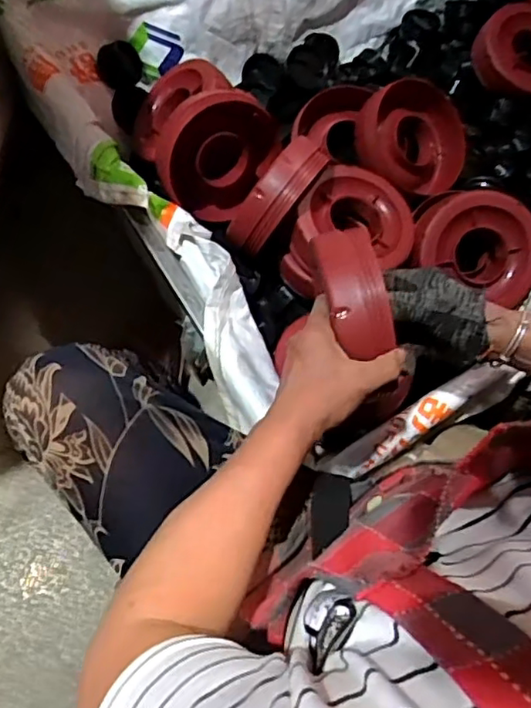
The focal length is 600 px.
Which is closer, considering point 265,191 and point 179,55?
point 265,191

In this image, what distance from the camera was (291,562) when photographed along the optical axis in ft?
1.573

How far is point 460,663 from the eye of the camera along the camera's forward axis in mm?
192

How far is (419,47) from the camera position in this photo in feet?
3.467

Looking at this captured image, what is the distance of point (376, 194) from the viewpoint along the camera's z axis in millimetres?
778

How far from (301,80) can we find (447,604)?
990 millimetres

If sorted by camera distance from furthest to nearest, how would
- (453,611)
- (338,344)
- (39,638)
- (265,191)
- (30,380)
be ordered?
(39,638)
(265,191)
(338,344)
(30,380)
(453,611)

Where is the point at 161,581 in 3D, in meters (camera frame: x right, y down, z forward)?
(-0.063, 0.138, 0.373)

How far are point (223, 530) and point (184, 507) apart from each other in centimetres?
3.2

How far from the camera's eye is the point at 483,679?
0.602 ft

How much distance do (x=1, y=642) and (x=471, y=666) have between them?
764 mm

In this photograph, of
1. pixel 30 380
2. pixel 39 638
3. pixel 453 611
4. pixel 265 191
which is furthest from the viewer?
pixel 39 638

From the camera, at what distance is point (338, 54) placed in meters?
1.058

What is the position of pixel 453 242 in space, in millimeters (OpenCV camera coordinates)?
(242, -144, 775)

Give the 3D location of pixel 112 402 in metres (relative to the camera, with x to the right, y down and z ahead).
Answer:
(-0.113, 0.036, 0.441)

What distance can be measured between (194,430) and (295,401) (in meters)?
0.083

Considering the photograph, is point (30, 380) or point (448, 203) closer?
point (30, 380)

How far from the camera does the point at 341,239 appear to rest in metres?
0.555

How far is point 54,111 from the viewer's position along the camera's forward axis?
81.5cm

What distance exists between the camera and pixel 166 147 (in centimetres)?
77.1

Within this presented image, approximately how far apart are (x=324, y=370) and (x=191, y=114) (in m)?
0.407

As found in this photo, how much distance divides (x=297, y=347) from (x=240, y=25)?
28.31 inches

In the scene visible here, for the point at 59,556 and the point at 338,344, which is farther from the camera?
the point at 59,556
